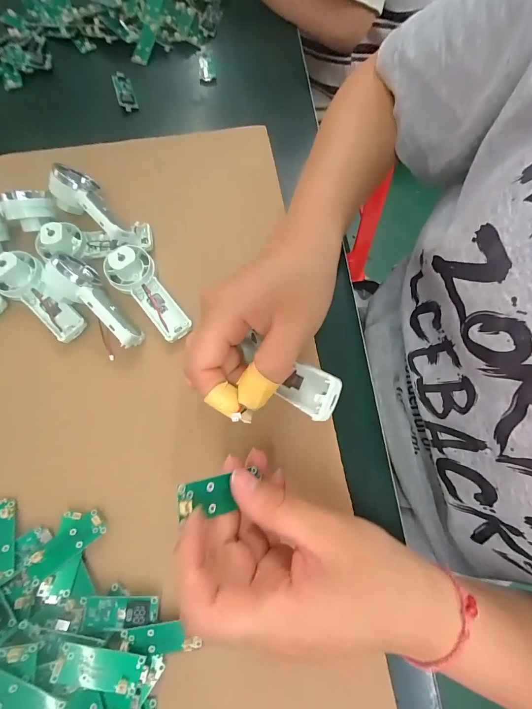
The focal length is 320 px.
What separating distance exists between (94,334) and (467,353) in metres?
0.274

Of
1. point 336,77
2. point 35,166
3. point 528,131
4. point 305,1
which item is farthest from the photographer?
point 336,77

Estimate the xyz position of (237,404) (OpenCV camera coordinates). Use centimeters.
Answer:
(-1.5, 2.7, 17.1)

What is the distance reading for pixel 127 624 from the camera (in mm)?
202

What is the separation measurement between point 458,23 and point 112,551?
40.2cm

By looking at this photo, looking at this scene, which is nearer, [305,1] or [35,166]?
[35,166]

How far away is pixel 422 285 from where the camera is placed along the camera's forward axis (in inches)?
9.75

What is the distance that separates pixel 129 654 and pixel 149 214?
0.336 metres

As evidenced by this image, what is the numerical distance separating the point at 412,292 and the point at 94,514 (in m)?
0.297

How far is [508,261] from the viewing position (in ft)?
0.546

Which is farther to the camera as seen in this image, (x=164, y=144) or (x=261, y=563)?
(x=164, y=144)

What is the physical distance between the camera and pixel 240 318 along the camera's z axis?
169 millimetres

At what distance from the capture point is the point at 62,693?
0.603ft

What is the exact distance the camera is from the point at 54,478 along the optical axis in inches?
9.29

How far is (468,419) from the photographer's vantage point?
205mm

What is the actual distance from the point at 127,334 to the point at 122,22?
39.6 centimetres

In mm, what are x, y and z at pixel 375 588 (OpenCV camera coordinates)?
(47, 100, 139)

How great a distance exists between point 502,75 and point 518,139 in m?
0.039

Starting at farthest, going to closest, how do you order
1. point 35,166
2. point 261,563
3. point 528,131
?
point 35,166
point 528,131
point 261,563

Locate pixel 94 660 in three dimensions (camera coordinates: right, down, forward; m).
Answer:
(-0.101, 0.180, 0.190)

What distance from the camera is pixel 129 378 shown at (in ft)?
0.849

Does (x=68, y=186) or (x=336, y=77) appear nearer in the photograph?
(x=68, y=186)

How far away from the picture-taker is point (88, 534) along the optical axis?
0.713 feet
